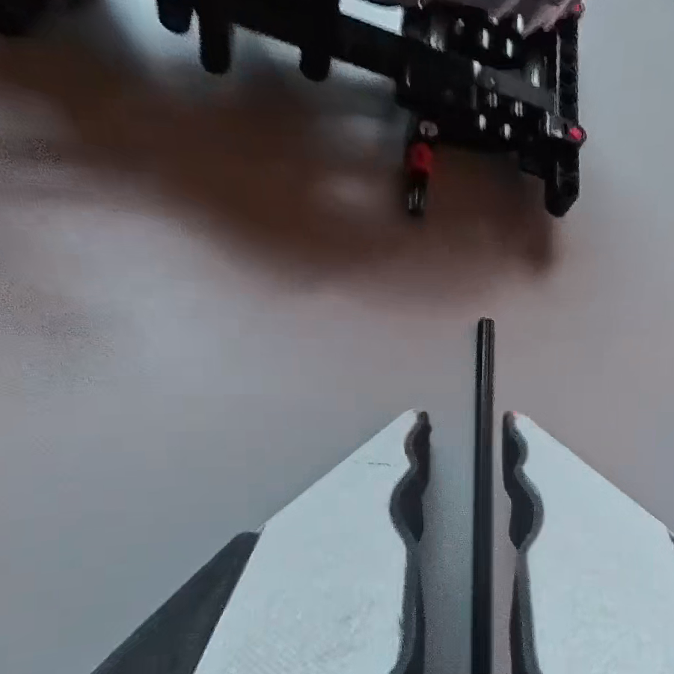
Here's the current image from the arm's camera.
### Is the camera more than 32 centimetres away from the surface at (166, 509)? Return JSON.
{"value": false}

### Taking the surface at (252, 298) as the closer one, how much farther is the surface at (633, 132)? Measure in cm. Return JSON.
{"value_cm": 4.0}

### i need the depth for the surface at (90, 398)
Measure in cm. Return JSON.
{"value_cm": 15.6}

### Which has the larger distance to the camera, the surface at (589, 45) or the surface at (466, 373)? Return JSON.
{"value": "surface at (589, 45)"}

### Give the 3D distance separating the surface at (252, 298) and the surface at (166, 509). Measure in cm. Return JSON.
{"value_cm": 5.8}

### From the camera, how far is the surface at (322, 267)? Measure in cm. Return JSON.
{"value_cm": 17.6}

